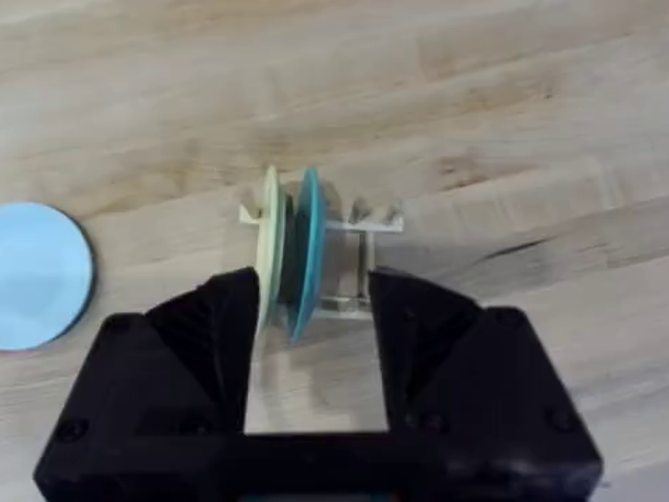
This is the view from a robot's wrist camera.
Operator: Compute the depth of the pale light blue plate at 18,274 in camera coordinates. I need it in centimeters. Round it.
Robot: 39 cm
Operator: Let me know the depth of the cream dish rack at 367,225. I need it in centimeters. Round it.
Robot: 40 cm
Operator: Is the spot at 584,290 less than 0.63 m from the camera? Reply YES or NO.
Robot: YES
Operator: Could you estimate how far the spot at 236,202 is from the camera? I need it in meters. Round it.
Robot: 0.40 m
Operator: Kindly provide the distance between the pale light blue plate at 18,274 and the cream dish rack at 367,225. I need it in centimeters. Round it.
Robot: 27 cm
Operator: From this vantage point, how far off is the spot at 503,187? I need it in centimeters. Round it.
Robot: 41 cm
